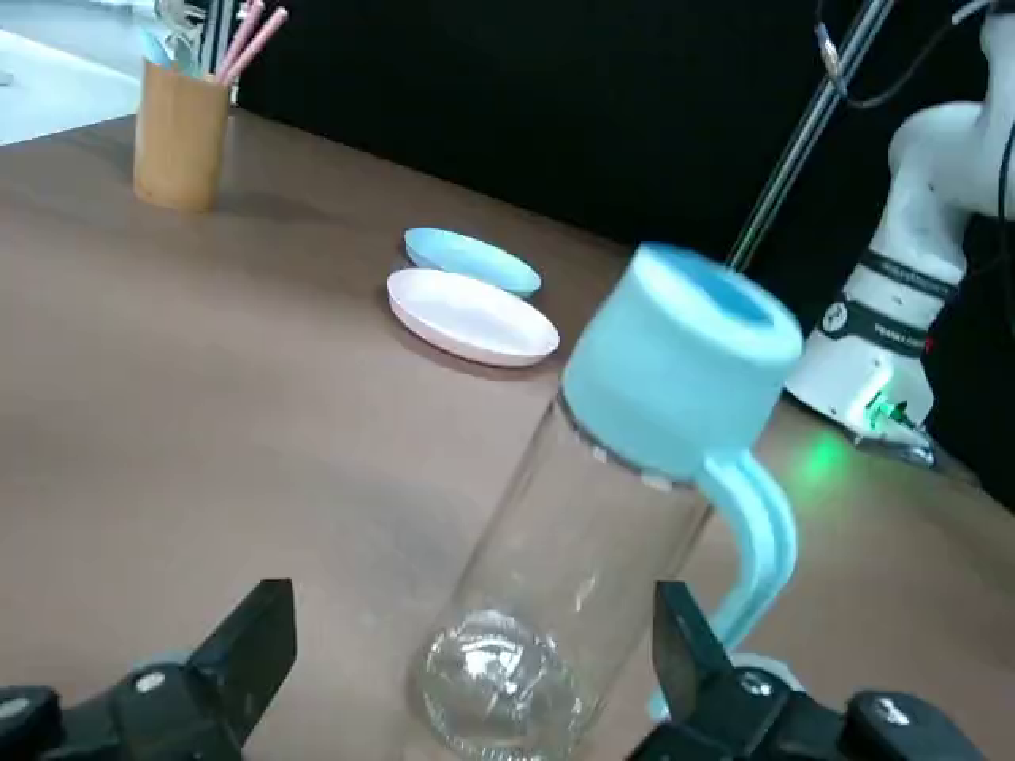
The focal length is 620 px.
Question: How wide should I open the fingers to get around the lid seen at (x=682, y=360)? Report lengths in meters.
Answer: 0.060 m.

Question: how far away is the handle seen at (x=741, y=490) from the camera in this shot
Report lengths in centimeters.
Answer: 18.0 cm.

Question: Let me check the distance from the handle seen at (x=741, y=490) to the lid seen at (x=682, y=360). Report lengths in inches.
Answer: 1.7 in.

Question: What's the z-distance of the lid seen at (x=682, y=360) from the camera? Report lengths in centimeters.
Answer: 17.4 cm.

